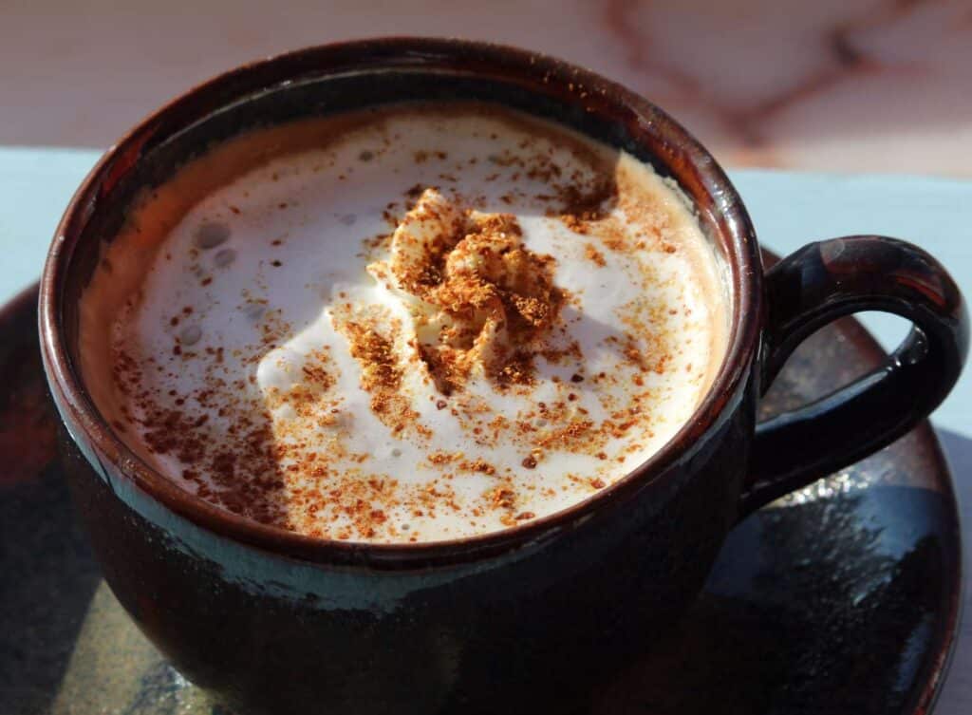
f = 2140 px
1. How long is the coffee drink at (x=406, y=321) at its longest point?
~3.4 inches.
